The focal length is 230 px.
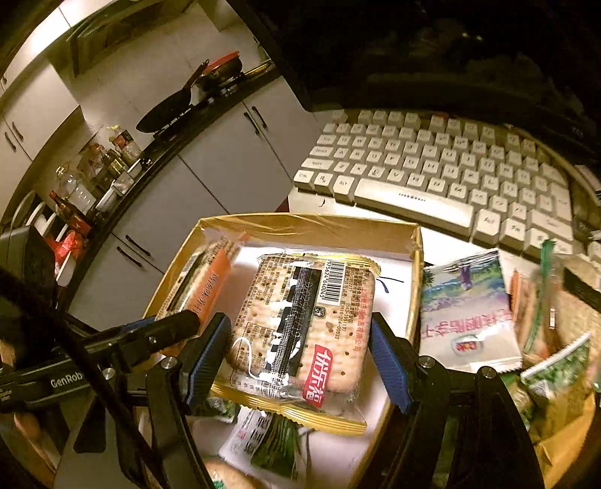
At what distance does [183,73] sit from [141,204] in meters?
0.93

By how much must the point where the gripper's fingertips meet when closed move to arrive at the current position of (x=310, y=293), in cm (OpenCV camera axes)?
(0.5, -1.7, -1.7)

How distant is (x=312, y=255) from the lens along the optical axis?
126 mm

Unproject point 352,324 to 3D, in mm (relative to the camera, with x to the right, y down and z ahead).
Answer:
(25, 32, 101)

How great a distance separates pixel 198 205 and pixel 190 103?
23.09 inches

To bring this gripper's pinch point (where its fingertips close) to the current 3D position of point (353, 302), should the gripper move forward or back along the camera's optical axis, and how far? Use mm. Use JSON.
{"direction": "back", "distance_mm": 22}

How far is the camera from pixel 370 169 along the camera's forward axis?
0.640 ft

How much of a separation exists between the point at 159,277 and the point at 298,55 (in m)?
0.87

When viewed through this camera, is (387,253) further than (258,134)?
No

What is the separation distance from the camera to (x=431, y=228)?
0.519 ft

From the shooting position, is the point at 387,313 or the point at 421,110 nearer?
the point at 387,313

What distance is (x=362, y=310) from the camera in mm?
105

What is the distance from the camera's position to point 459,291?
12.0cm

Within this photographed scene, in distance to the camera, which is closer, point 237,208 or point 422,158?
point 422,158

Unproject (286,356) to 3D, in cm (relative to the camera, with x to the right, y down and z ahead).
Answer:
(-0.5, 4.5, 9.6)

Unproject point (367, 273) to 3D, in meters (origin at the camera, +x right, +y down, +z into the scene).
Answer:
(0.036, 0.009, 0.115)

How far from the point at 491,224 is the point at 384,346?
121 mm

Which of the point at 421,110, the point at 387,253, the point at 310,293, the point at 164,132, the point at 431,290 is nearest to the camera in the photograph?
the point at 310,293

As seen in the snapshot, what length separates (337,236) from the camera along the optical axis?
17.3 centimetres

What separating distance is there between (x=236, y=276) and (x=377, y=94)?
24.0cm

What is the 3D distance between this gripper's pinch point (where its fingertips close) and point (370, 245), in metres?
0.08

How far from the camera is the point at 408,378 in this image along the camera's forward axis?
0.07m

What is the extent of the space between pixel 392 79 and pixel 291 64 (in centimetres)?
12.3

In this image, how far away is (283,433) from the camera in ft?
0.35

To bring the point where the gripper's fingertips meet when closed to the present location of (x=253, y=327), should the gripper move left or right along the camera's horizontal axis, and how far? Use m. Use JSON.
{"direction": "left", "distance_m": 0.023}

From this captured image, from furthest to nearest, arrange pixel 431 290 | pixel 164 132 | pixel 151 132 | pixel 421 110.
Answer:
pixel 164 132 > pixel 151 132 > pixel 421 110 > pixel 431 290

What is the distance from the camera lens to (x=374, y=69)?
17.2cm
